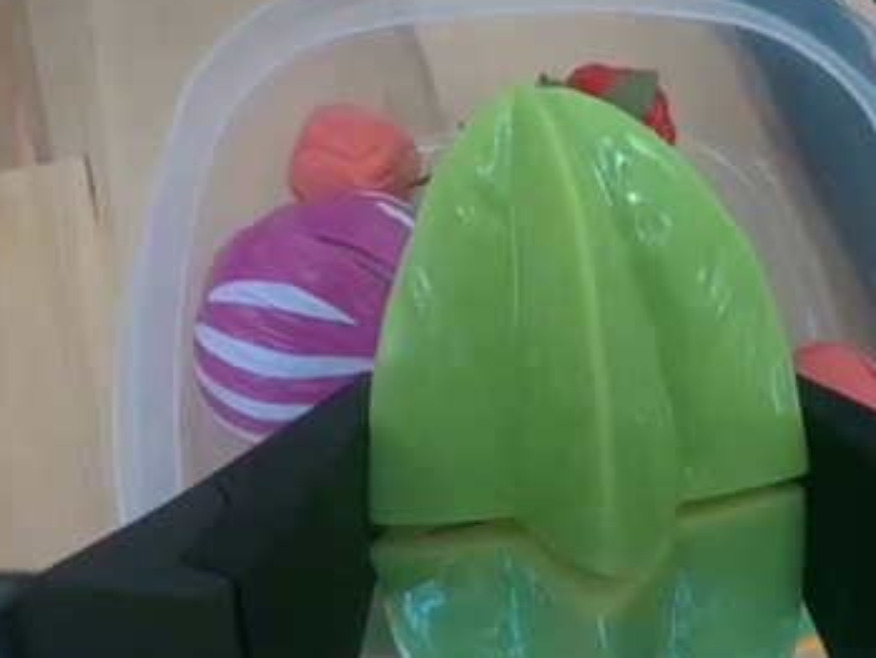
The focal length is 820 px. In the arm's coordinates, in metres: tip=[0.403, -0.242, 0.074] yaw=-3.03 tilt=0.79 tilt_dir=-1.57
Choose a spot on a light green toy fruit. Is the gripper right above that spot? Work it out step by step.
Light green toy fruit: at (586, 415)
Spot straight below the gripper: (576, 401)
Gap right in the picture ~ -0.004 m
Gap up in the picture ~ -0.009 m
Picture right, in the arm's axes = (cos(yaw), sin(yaw)) = (cos(-3.03), sin(-3.03)) = (-0.994, -0.111)
Picture up, in the arm's axes = (-sin(yaw), cos(yaw)) = (0.111, -0.994)
Move = gap right * picture right + gap up * picture up = -0.004 * (-0.994, -0.111) + (-0.009) * (0.111, -0.994) = (0.003, 0.009) m
Goal = tip + move = (0.403, -0.242) + (0.003, 0.009) = (0.406, -0.233) m
Distance to move = sqrt(0.003**2 + 0.009**2) = 0.009 m
Lined up (within 0.02 m)? 0.009 < 0.02, so yes
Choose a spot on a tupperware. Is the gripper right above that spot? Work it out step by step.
Tupperware: at (822, 146)
Spot straight below the gripper: (576, 401)
Gap right in the picture ~ 0.074 m
Gap up in the picture ~ 0.079 m
Picture right, in the arm's axes = (cos(yaw), sin(yaw)) = (cos(-3.03), sin(-3.03)) = (-0.994, -0.111)
Picture up, in the arm's axes = (-sin(yaw), cos(yaw)) = (0.111, -0.994)
Move = gap right * picture right + gap up * picture up = 0.074 * (-0.994, -0.111) + 0.079 * (0.111, -0.994) = (-0.065, -0.087) m
Goal = tip + move = (0.403, -0.242) + (-0.065, -0.087) = (0.338, -0.329) m
Distance to move = sqrt((-0.065)**2 + (-0.087)**2) = 0.109 m
Lined up (within 0.02 m)? 0.109 >= 0.02, so no
